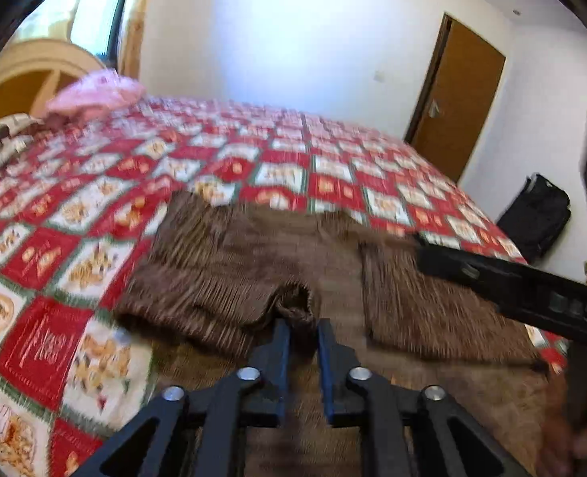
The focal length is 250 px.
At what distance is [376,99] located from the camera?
1.913 metres

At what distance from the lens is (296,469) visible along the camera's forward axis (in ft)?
0.297

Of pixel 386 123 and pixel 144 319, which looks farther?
pixel 386 123

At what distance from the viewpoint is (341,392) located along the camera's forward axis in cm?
6.5

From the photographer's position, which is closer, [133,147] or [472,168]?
[133,147]

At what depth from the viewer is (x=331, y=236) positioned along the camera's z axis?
273mm

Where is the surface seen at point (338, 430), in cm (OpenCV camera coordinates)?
(2.7, 11.5, 11.4)

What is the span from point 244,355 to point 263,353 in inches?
2.45

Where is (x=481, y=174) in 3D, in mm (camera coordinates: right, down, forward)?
(1995, -745, 2026)

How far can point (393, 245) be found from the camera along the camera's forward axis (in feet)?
0.940

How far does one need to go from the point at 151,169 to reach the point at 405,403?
45.2 centimetres

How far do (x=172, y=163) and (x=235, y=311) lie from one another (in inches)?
13.96

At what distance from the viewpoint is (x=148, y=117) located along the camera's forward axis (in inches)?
27.37

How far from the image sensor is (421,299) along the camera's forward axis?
0.701 feet

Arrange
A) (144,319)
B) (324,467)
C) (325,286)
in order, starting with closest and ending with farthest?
1. (324,467)
2. (144,319)
3. (325,286)

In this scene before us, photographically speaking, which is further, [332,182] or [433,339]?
[332,182]

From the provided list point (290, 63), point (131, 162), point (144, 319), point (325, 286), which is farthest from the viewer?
point (290, 63)

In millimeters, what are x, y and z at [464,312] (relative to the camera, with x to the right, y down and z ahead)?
(184, 75, 209)

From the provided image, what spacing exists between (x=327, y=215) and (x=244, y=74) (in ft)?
6.848

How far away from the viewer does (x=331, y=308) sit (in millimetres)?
193

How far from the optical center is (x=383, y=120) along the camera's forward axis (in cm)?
203.1

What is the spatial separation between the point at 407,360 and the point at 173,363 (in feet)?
0.558

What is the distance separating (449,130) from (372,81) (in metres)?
0.914
